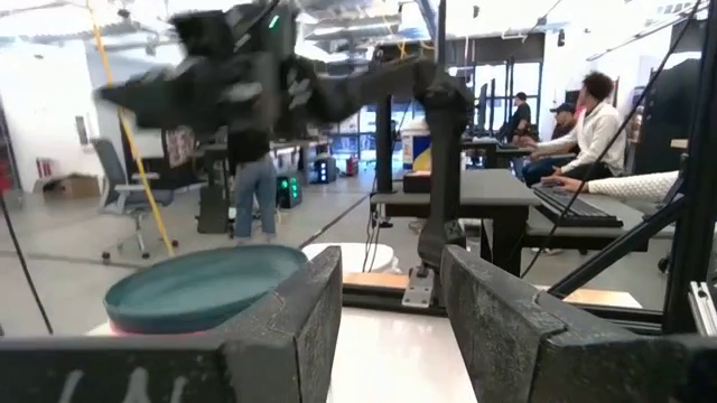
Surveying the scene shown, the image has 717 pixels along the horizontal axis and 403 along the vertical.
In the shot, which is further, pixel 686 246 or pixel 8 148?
pixel 8 148

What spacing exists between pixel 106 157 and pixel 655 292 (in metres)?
4.398

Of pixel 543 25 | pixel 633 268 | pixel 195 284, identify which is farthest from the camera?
pixel 543 25

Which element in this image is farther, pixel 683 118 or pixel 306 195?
pixel 306 195

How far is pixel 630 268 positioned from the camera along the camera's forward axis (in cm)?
274.1

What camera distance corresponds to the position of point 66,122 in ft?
16.770

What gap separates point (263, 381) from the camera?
48 millimetres

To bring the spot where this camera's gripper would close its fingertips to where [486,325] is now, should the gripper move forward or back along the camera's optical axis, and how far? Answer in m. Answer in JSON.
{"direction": "back", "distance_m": 0.032}

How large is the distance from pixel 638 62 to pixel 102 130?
7243 millimetres

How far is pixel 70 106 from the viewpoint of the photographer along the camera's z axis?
5086 mm

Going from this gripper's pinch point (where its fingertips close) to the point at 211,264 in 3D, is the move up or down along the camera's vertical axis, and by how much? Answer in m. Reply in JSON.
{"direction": "down", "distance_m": 0.054}

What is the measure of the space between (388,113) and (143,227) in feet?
11.960

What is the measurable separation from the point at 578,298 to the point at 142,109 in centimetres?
75.3

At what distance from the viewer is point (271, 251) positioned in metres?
0.455

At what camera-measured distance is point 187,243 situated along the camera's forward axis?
11.177 ft

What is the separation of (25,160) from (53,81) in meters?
1.200

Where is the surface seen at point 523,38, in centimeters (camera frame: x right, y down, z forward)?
(217.8, -223.9, 483.2)

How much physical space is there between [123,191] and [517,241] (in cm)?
331.4

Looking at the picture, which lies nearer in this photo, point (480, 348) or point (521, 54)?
point (480, 348)

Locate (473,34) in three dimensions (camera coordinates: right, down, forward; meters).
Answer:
(1.513, -2.318, 4.882)

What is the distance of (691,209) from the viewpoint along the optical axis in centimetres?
51.7

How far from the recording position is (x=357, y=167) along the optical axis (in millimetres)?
5516

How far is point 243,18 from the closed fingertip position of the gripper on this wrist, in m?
0.325

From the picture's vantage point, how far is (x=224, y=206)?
3.741 meters

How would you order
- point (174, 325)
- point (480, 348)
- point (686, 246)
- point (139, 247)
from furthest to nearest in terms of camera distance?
point (139, 247)
point (686, 246)
point (174, 325)
point (480, 348)

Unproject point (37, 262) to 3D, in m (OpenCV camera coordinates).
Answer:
(-2.833, 0.502, 3.136)

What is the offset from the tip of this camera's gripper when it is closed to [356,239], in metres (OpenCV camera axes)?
(-0.054, 0.297, 3.286)
